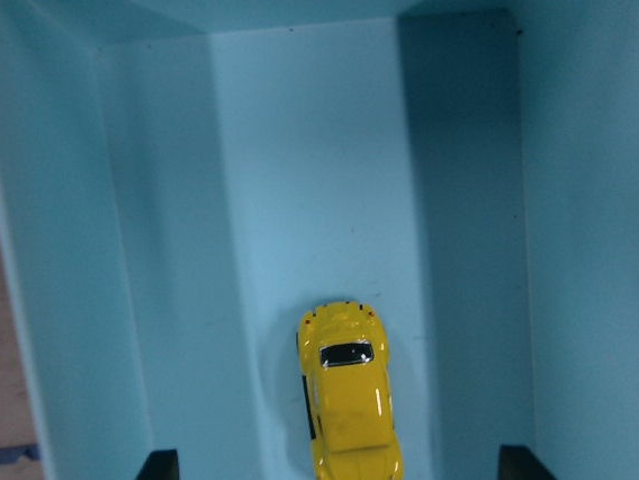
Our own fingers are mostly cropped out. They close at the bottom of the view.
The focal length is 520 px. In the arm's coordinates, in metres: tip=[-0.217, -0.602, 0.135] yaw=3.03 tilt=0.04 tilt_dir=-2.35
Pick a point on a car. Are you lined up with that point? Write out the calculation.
Car: pixel (343, 352)
Spot straight below the gripper: (317, 379)
Offset right in the picture ≈ 0.014 m
Offset up in the picture ≈ 0.013 m
Picture right, in the arm's axes = (cos(yaw), sin(yaw)) = (cos(3.03), sin(3.03)) = (-0.994, 0.111)
Picture up, in the arm's axes = (-sin(yaw), cos(yaw)) = (-0.111, -0.994)
Move = offset right × picture right + offset up × picture up = 0.014 × (-0.994, 0.111) + 0.013 × (-0.111, -0.994) = (-0.015, -0.011) m
New position = tip + move = (-0.217, -0.602) + (-0.015, -0.011) = (-0.232, -0.613) m
Length of the move = √((-0.015)² + (-0.011)²) = 0.019 m
Lined up (within 0.02 m)? 0.019 < 0.02, so yes
